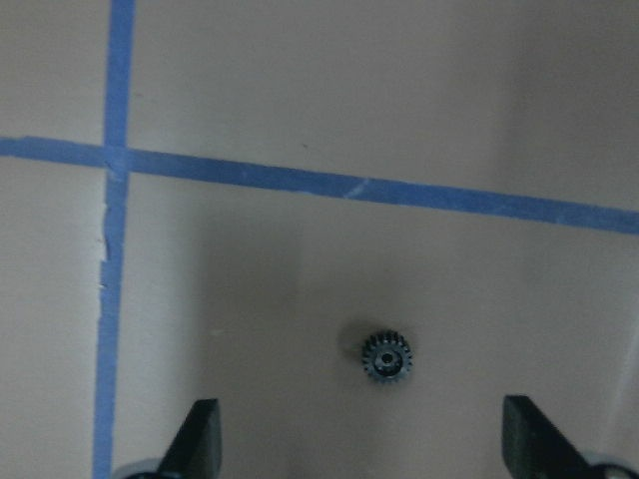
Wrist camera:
Of the spot at (157, 410) and the spot at (76, 77), the camera is farther from the spot at (157, 410).
Between the spot at (614, 123) and the spot at (63, 438), the one that comes first in depth is the spot at (614, 123).
The straight-line distance between the spot at (361, 157) and the spot at (570, 422) is 15.7 centimeters.
The distance from the spot at (157, 410) to the spot at (614, 123) is 23.8 centimeters.
The distance from the camera to the spot at (570, 422) is 21.5 centimeters.
The distance from the camera to the spot at (230, 222) is 20.1 centimeters.
